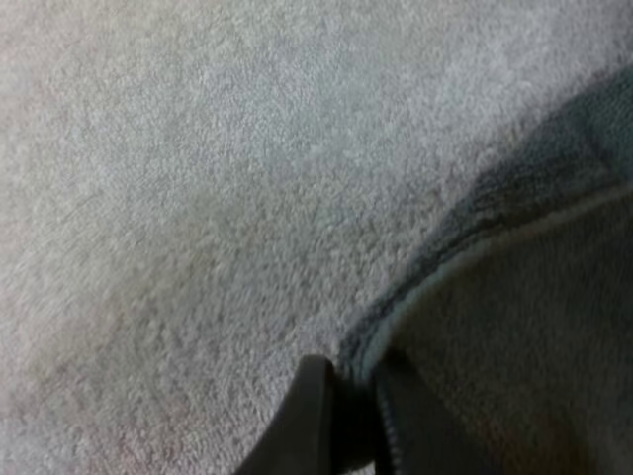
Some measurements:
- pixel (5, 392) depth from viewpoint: 26.6 centimeters
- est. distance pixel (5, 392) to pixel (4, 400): 0.3 centimeters
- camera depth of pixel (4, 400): 26.6 centimeters
